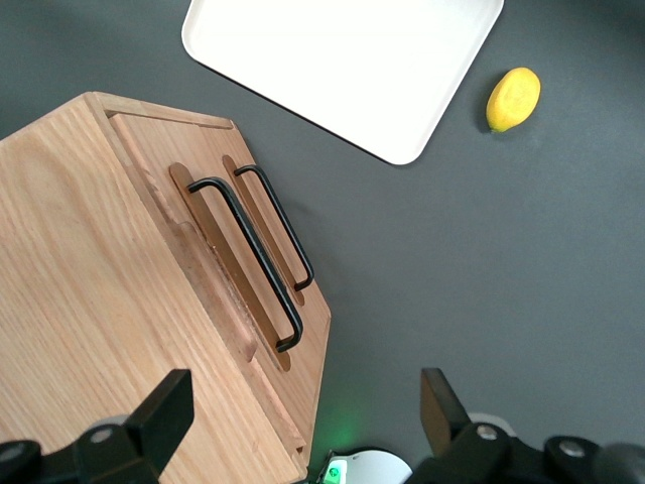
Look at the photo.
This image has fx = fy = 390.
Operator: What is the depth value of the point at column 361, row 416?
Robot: ~69.1 centimeters
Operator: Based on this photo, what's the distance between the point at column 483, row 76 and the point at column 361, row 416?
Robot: ~58.5 centimeters
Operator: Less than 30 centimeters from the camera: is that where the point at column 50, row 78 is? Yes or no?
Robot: no
